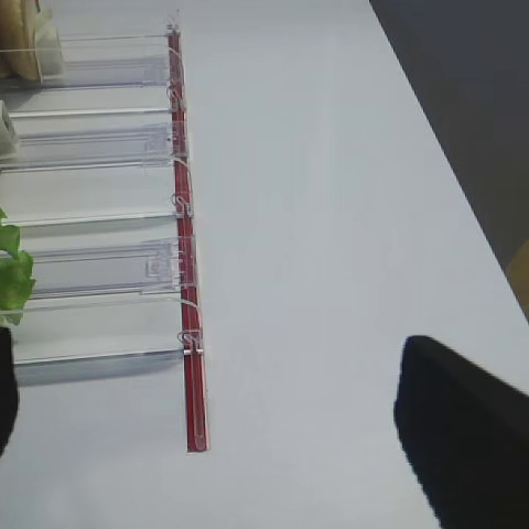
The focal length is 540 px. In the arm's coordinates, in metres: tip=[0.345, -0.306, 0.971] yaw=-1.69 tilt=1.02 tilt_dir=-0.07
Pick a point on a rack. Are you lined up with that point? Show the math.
Rack: pixel (95, 187)
Going straight down, the gripper lands at: (235, 513)
Error right in the picture ≈ -0.100 m
Error up in the picture ≈ 0.218 m
Picture right, in the arm's axes = (cos(yaw), sin(yaw)) = (cos(-1.69), sin(-1.69)) = (-0.119, -0.993)
Picture up, in the arm's axes = (-sin(yaw), cos(yaw)) = (0.993, -0.119)
Move = error right * picture right + error up * picture up = -0.100 * (-0.119, -0.993) + 0.218 * (0.993, -0.119) = (0.228, 0.073) m
Goal = tip + move = (0.345, -0.306) + (0.228, 0.073) = (0.573, -0.233) m
Length of the move = sqrt(0.228^2 + 0.073^2) = 0.239 m
Lined up (within 0.02 m)? 0.239 >= 0.02, so no
